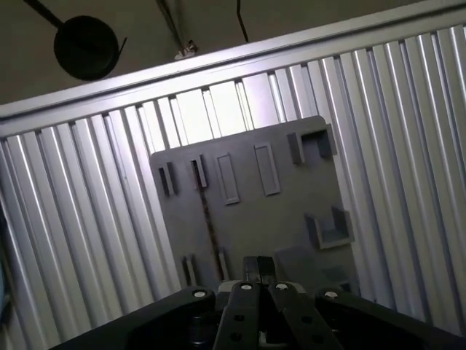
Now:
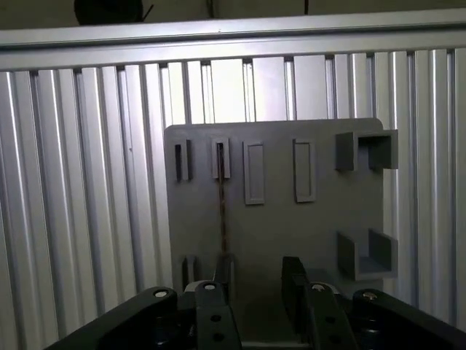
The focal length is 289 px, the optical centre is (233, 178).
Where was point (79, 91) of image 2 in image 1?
[76, 139]
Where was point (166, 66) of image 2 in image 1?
[141, 106]
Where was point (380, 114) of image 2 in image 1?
[322, 110]
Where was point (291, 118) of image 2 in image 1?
[250, 128]
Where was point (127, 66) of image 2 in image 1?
[110, 112]
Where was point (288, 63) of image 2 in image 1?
[239, 84]
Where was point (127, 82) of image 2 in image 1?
[112, 125]
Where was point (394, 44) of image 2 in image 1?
[321, 53]
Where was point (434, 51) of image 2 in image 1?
[355, 52]
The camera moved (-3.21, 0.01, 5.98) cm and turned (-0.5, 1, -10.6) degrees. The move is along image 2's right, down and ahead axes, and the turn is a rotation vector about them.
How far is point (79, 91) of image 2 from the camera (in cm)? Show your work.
In image 1: (76, 139)
Lens distortion: small
With the camera's turn undone = (76, 139) rotated by (0.5, -1, 10.6) degrees = (79, 107)
Parallax in y = 107 − 91 = 16 px
Pixels from centre = 107 − 178 = -71 px
Depth = (focal length × move down − pixels from centre × move ahead) ÷ parallax = (289 × 0.01 − (-71) × 5.98) ÷ 16 = (2.89 − (-424.58)) ÷ 16 = 427.47 ÷ 16 = 26.7 cm
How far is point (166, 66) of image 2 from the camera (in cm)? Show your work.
In image 1: (141, 106)
Lens distortion: small
With the camera's turn undone = (141, 106) rotated by (0.5, -1, 10.6) degrees = (150, 87)
Parallax in y = 87 − 66 = 21 px
Pixels from centre = 87 − 178 = -91 px
Depth = (focal length × move down − pixels from centre × move ahead) ÷ parallax = (289 × 0.01 − (-91) × 5.98) ÷ 21 = (2.89 − (-544.18)) ÷ 21 = 547.07 ÷ 21 = 26.1 cm
